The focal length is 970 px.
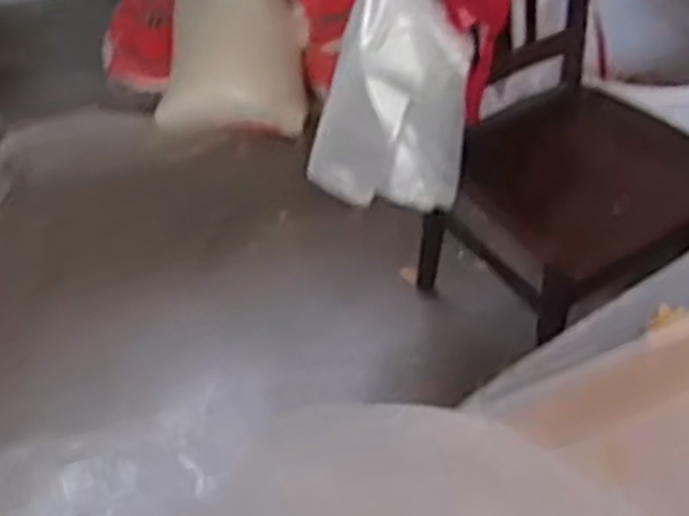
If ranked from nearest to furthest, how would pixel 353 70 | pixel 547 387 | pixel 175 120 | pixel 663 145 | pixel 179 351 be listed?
1. pixel 547 387
2. pixel 353 70
3. pixel 663 145
4. pixel 179 351
5. pixel 175 120

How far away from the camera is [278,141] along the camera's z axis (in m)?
2.34

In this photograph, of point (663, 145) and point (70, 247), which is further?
point (70, 247)

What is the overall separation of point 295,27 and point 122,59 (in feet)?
1.64

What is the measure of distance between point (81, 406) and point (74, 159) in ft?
2.27

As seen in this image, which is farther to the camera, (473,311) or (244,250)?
(244,250)

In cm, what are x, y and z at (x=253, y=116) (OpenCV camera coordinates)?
(-22.6, -35.3, 241.7)

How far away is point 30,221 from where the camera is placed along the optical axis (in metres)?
2.22

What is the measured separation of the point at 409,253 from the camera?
2.10 m

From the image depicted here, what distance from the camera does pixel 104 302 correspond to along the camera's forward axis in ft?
6.84

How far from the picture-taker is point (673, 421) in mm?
1231

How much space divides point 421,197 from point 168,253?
2.424ft

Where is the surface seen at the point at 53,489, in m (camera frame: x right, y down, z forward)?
(-0.257, 0.205, 0.865)

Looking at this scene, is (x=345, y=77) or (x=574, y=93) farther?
(x=574, y=93)

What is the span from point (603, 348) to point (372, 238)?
93.4cm

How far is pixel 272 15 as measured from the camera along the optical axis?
2.42 m

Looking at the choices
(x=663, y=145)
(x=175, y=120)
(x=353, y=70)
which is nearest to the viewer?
(x=353, y=70)

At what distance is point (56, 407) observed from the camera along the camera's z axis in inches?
74.58

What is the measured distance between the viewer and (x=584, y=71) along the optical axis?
1.86m

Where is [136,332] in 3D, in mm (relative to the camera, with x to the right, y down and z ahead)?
(-436, 156, 2036)

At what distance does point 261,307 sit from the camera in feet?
6.83

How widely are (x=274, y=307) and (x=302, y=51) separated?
0.72 meters

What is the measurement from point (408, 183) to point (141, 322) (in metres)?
0.71
